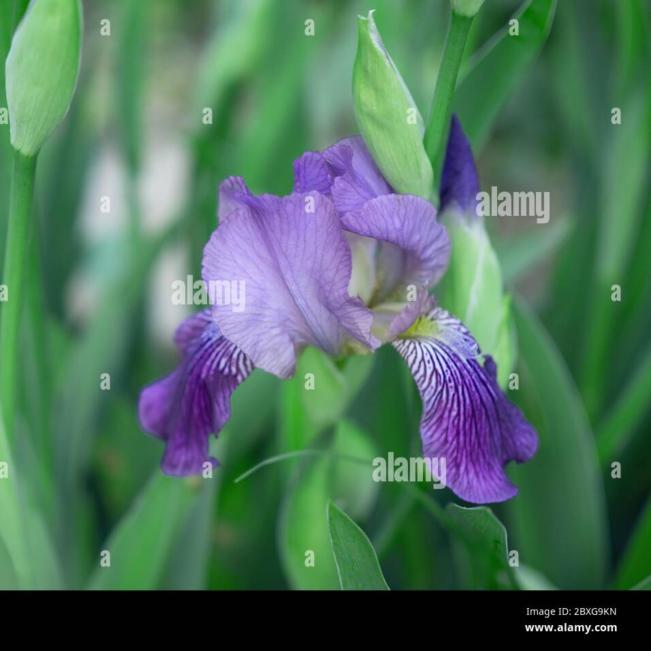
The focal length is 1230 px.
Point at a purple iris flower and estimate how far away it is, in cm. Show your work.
Position in the image: (340, 309)
Endpoints: (202, 267), (535, 433)
Size in pixels = √((535 - 202)² + (433 - 267)²) = 372 px
Physical size ≈ 10.0 cm
Distance from the camera = focal length × physical size / size in pixels = 1230 × 10.0 / 372 = 33.1 cm
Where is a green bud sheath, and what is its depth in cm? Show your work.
Position in the image: (388, 115)
Endpoints: (359, 16), (415, 193)
Size in pixels = √((415 - 359)² + (193 - 16)²) = 186 px
Physical size ≈ 4.8 cm
Distance from the camera = focal length × physical size / size in pixels = 1230 × 4.8 / 186 = 31.7 cm
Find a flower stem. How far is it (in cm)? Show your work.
Position in the image: (16, 286)
Endpoints: (10, 442), (23, 156)
Size in pixels = √((23 - 10)² + (442 - 156)²) = 286 px
Physical size ≈ 7.8 cm
Distance from the camera = focal length × physical size / size in pixels = 1230 × 7.8 / 286 = 33.5 cm
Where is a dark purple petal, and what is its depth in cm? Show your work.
Position in the image: (465, 408)
Endpoints: (426, 314), (502, 500)
Size in pixels = √((502 - 426)² + (500 - 314)²) = 201 px
Physical size ≈ 5.4 cm
Distance from the camera = focal length × physical size / size in pixels = 1230 × 5.4 / 201 = 33.0 cm
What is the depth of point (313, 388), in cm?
37.0
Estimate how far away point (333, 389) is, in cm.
36.8
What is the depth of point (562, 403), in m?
0.421
